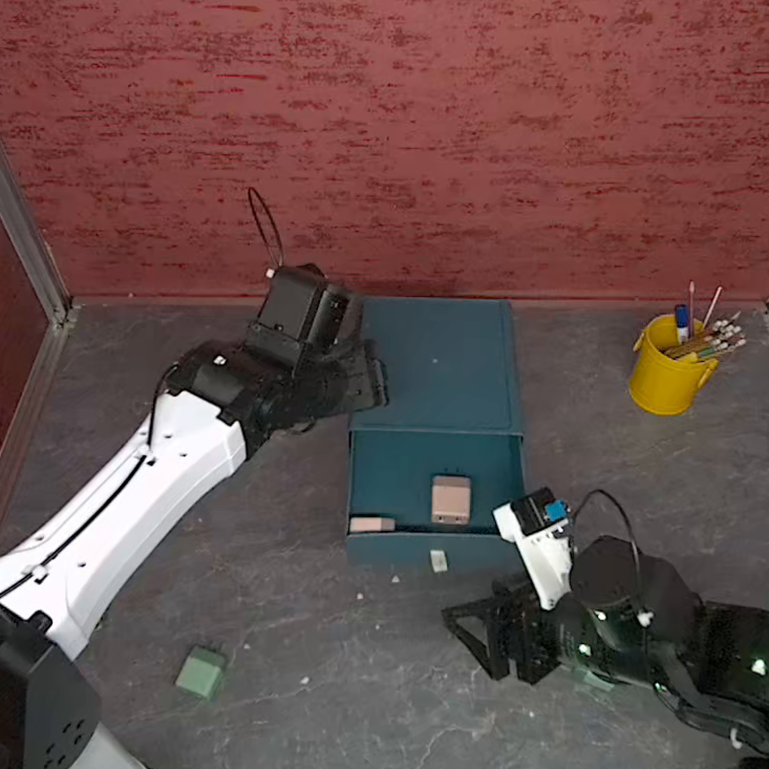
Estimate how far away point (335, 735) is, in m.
0.822
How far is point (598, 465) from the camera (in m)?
1.046
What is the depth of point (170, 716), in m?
0.833
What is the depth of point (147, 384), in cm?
113.6
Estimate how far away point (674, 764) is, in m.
0.808
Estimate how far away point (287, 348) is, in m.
0.596
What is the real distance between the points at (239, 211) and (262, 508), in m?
0.440
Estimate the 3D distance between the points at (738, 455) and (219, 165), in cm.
83.1
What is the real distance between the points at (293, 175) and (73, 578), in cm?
75.4
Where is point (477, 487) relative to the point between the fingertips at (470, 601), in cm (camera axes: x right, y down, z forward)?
2.1, -8.9, 12.3
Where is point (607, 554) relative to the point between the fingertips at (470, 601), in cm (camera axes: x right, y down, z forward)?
8.1, -8.3, -16.4
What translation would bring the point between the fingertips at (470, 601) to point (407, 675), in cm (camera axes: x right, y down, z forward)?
-5.5, 12.9, 15.2
